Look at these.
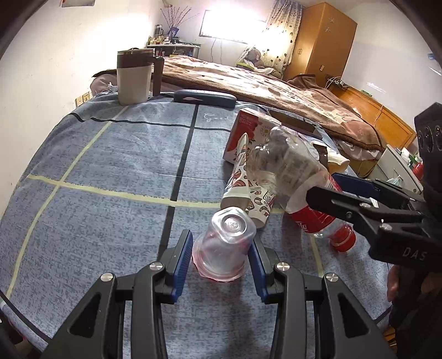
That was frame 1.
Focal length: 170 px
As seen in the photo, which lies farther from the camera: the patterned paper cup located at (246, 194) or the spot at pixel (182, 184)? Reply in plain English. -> The spot at pixel (182, 184) is further away.
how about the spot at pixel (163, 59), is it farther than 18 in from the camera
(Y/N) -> N
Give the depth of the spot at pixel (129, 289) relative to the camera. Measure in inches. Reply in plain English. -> About 2.4 in.
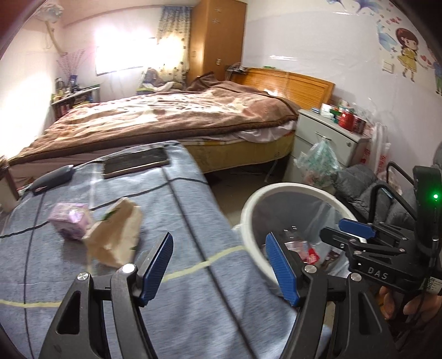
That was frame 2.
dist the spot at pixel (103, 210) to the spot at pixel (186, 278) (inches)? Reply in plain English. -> Roughly 7.1 in in a straight line.
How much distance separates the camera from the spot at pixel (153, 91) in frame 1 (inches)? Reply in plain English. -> Its depth is about 11.7 in.
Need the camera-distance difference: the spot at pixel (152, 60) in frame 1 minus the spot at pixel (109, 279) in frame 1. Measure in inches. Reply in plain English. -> Roughly 7.5 in.
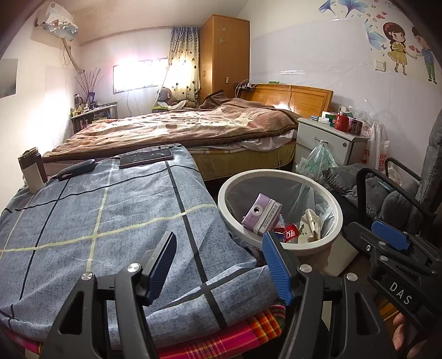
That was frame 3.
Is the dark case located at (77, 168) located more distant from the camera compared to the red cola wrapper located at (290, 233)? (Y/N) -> Y
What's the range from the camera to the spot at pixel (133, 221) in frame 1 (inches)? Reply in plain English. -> About 5.6 in.
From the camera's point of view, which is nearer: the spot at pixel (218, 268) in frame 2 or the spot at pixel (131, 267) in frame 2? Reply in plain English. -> It's the spot at pixel (131, 267) in frame 2.
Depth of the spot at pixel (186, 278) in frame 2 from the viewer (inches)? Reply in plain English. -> The spot at pixel (186, 278) in frame 2 sits about 6.8 in away.
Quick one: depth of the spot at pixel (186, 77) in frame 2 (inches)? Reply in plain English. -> 89.4 in.
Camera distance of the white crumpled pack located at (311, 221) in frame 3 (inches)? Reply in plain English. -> The camera is 11.6 in from the white crumpled pack located at (311, 221) in frame 3.
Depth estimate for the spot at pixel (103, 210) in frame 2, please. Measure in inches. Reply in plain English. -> Its depth is about 9.3 in.
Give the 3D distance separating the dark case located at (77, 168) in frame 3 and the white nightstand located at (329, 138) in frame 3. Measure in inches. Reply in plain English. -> Close to 42.7 in.
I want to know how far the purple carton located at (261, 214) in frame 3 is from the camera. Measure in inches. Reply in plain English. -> Roughly 8.7 in from the viewpoint.
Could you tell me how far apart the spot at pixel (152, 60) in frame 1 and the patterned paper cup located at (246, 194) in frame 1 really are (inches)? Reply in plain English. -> Around 13.0 in.
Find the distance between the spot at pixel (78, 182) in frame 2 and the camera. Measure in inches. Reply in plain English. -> 11.1 in, roughly.
